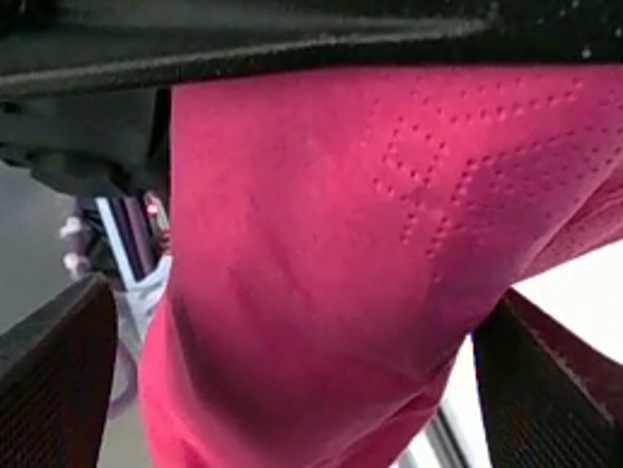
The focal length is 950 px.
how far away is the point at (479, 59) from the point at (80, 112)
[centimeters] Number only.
31.7
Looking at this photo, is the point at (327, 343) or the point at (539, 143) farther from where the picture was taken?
point at (327, 343)
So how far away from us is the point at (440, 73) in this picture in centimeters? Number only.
8.7
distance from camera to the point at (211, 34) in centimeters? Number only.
9.7
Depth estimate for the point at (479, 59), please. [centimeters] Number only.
8.1
